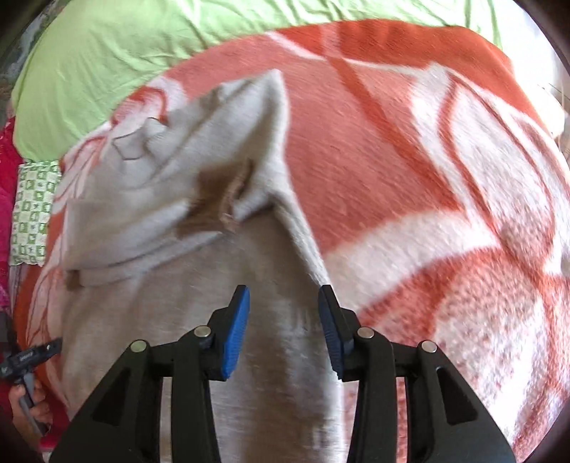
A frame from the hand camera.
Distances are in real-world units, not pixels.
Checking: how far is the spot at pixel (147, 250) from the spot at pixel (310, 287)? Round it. Approximately 17 centimeters.
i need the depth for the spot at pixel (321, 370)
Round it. Somewhere near 11 centimeters.
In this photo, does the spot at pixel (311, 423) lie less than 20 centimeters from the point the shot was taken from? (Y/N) Y
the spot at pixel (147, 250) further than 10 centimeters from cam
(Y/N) Y
